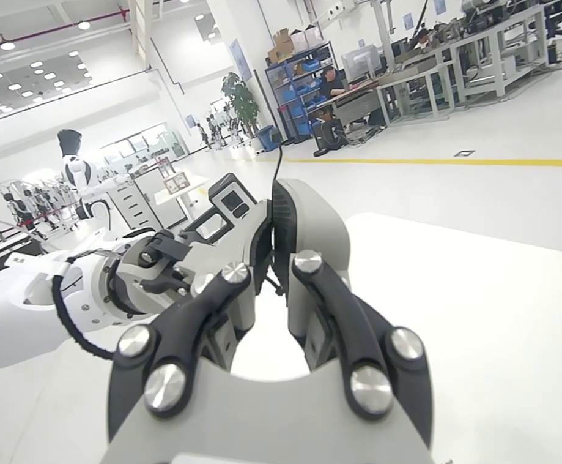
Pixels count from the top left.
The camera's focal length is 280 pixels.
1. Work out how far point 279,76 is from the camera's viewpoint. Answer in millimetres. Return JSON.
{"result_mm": 4041}
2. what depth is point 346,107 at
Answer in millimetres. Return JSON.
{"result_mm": 3806}
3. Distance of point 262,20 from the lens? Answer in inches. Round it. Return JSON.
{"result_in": 150}
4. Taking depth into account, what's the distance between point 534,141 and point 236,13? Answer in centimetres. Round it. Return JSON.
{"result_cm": 400}
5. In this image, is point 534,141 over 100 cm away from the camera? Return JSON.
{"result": true}
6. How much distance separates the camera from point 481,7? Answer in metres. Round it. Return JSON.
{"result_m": 2.76}
